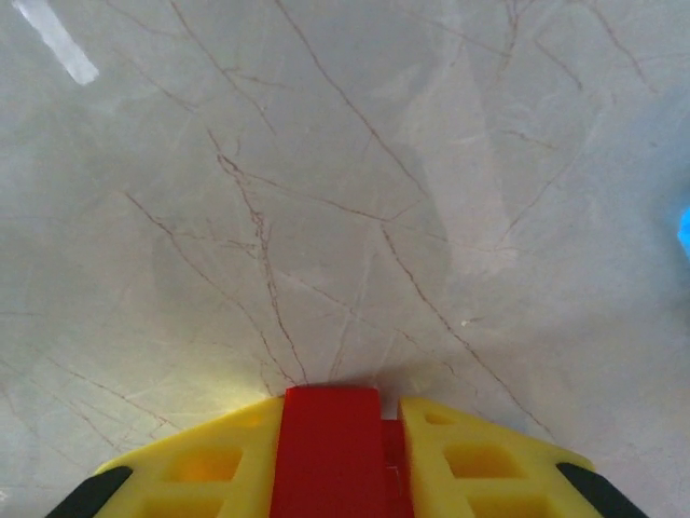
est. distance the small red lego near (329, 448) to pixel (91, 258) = 5 centimetres
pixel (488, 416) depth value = 10 centimetres
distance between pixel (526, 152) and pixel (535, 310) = 3 centimetres
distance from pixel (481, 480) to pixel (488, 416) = 5 centimetres
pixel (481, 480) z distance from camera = 6 centimetres
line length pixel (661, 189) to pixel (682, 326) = 4 centimetres
